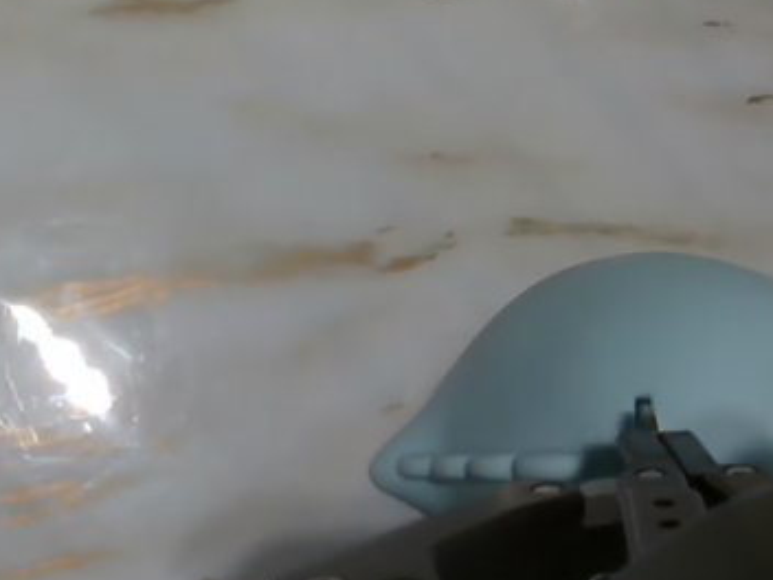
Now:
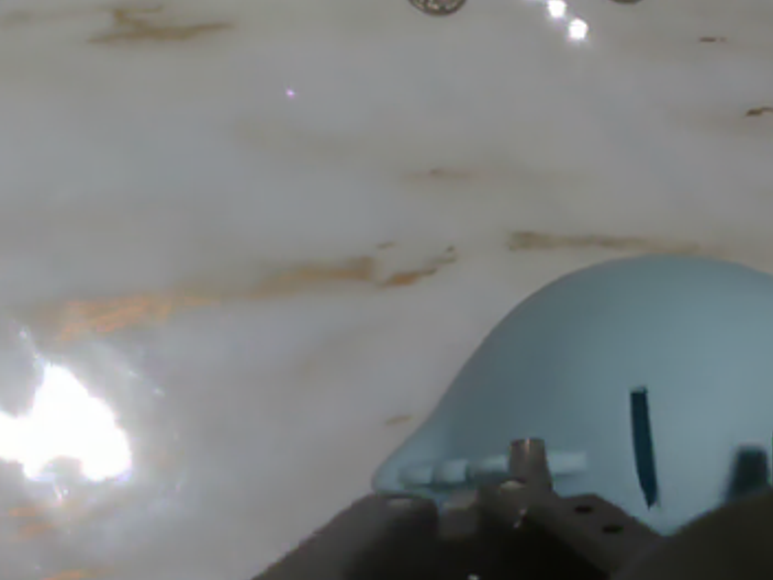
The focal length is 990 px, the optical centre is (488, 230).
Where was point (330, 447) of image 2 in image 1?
[328, 430]
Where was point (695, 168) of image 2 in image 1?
[695, 156]
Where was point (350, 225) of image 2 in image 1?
[351, 208]
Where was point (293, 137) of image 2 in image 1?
[294, 117]
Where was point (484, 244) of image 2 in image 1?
[484, 230]
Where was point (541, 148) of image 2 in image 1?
[543, 133]
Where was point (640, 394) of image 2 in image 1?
[644, 400]
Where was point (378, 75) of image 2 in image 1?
[382, 55]
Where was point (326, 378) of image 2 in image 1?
[324, 362]
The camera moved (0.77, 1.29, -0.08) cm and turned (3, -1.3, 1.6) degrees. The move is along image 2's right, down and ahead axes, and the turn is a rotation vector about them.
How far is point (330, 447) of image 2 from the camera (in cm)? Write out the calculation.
In image 1: (328, 430)
Lens distortion: small
With the camera's turn undone = (328, 430) rotated by (-3, 1.3, -1.6) degrees = (356, 488)
Shift in y = 488 - 447 = 41 px
Pixels from centre = 488 - 230 = 258 px
Depth = (focal length · move down - pixels from centre · move ahead) / shift = (990 · 1.29 - 258 · (-0.08)) / 41 = (1277.1 - (-20.64)) / 41 = 1297.74 / 41 = 31.7 cm
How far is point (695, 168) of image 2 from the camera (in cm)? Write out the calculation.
In image 1: (695, 156)
Lens distortion: small
With the camera's turn undone = (695, 156) rotated by (-3, 1.3, -1.6) degrees = (717, 202)
Shift in y = 202 - 168 = 34 px
Pixels from centre = 202 - 230 = -28 px
Depth = (focal length · move down - pixels from centre · move ahead) / shift = (990 · 1.29 - (-28) · (-0.08)) / 34 = (1277.1 - 2.24) / 34 = 1274.86 / 34 = 37.5 cm
